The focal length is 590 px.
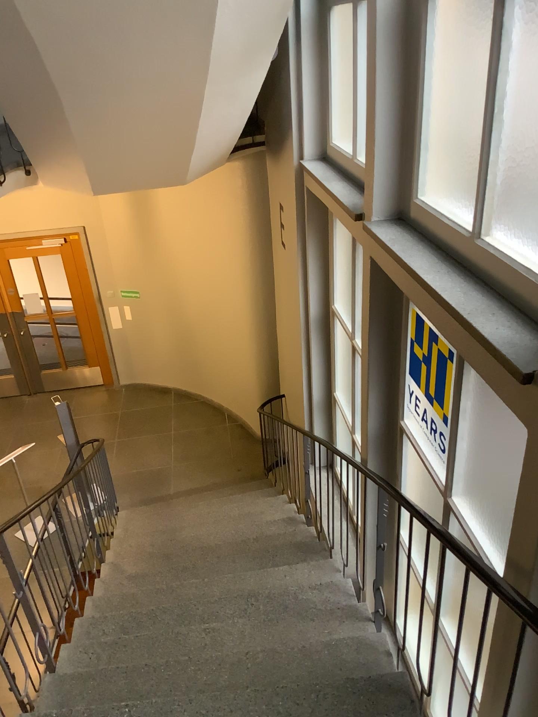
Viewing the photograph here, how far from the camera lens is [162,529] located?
4918mm

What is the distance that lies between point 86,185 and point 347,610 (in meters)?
3.48

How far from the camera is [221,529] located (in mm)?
4828

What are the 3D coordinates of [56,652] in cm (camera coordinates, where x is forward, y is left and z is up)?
(301, 107, -153)

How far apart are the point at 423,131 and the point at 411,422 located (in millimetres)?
1420

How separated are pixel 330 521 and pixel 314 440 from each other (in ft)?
2.03

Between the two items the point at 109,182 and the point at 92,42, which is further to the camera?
the point at 109,182

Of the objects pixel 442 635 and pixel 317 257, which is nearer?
pixel 442 635

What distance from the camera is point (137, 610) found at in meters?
3.45

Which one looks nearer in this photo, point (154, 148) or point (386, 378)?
point (386, 378)

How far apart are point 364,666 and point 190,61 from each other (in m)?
2.89

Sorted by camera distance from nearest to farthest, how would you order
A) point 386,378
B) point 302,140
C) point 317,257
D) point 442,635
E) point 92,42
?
point 442,635
point 92,42
point 386,378
point 302,140
point 317,257

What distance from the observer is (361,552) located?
10.4 feet

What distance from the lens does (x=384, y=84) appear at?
2613mm

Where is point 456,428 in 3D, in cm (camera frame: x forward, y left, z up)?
(255, -81, -33)

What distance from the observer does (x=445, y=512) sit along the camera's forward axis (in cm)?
283

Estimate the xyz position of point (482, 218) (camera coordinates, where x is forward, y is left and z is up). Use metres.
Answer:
(2.18, -0.78, 0.48)

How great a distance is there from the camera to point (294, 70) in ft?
13.9

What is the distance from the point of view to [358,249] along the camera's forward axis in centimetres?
314

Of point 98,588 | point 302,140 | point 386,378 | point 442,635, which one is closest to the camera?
point 442,635

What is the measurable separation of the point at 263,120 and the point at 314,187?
1.07m

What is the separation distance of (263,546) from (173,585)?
2.65 feet

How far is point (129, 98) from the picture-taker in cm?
313
